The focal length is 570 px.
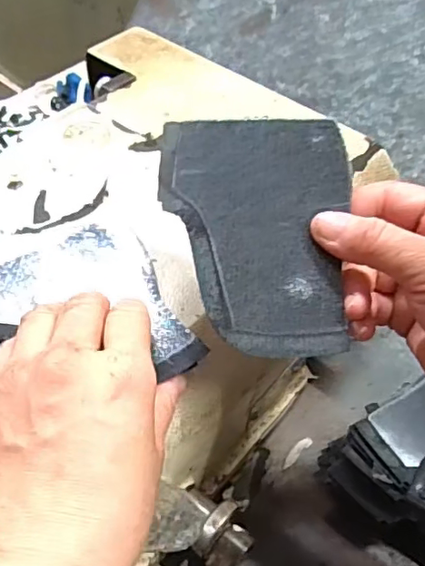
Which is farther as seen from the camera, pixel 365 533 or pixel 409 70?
pixel 409 70

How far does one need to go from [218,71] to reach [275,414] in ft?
0.87

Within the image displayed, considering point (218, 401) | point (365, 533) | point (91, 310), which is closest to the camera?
point (91, 310)

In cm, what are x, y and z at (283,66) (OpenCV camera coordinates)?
(6.7, -20.3, 54.6)

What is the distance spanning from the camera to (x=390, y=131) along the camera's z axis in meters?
0.50

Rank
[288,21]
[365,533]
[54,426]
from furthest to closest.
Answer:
1. [288,21]
2. [365,533]
3. [54,426]

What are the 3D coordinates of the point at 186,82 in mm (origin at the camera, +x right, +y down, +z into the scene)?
(-19, -151, 438)

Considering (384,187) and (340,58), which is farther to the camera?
(340,58)

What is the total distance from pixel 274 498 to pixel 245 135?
0.24m

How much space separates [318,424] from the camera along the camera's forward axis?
41.6 centimetres

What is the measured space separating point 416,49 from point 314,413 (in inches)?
12.62

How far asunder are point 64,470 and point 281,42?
0.47 m

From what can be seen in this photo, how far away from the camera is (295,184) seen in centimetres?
26.4

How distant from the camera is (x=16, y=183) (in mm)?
358

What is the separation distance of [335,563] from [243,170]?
0.832ft

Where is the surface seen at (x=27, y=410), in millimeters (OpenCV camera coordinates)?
(-63, 44, 196)

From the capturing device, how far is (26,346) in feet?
0.72

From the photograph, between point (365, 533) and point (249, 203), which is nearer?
point (249, 203)

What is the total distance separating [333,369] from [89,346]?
0.896ft

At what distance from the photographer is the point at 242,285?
25.8 cm

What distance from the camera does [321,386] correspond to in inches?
17.28

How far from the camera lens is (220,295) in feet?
0.85

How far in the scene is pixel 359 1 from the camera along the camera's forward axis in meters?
0.52
